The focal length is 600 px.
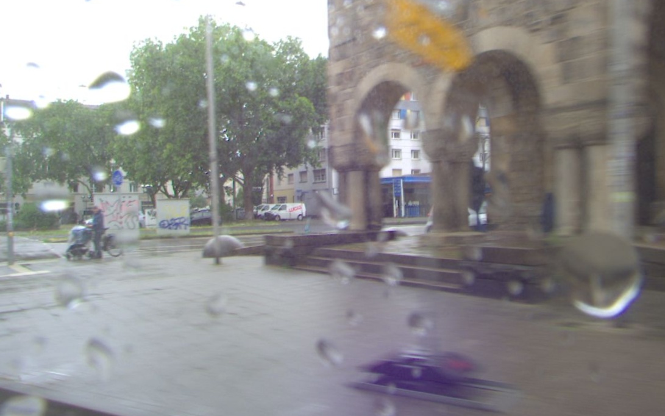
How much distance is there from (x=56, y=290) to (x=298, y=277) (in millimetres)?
4210

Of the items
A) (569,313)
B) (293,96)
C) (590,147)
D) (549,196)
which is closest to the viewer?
(569,313)

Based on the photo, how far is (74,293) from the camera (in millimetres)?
10106

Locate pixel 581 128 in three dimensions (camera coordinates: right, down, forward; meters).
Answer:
(3.54, -1.09, 8.48)

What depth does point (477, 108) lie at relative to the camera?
1130 cm

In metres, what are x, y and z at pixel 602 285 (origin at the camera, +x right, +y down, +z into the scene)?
(3.59, 0.98, 7.92)

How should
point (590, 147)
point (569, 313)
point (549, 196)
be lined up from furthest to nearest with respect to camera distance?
point (549, 196) → point (590, 147) → point (569, 313)

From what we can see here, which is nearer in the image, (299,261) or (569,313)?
(569,313)

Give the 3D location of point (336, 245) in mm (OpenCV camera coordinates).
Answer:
(95, 767, 12792)

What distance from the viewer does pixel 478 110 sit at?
1131 centimetres

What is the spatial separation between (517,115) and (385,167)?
473 cm

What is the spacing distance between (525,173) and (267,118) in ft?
139

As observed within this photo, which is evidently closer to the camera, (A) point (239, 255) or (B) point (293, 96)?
(A) point (239, 255)

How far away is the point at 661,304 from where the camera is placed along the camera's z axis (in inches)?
276

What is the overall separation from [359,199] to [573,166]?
547 centimetres

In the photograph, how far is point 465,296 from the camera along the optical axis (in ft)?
26.3

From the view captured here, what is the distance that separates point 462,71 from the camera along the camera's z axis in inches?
184

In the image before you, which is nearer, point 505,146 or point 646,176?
point 646,176

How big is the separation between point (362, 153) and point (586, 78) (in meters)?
5.64

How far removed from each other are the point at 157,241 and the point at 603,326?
79.1 feet

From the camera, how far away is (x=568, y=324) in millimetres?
6323

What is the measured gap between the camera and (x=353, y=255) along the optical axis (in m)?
11.3

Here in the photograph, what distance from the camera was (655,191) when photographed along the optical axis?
552 inches
